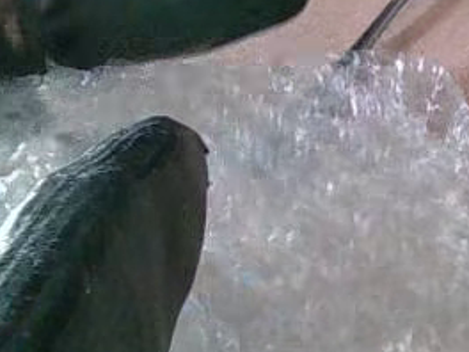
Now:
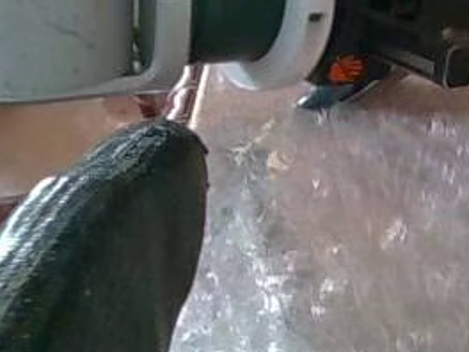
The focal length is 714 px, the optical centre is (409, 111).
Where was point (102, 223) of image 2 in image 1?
on the gripper
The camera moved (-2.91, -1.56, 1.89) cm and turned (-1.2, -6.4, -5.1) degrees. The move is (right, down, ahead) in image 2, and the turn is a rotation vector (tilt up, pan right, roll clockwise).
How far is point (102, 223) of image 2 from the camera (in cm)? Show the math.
Match in image 1: it moves with the camera, so can't triangulate
Depth by eye ≈ 6.9 cm
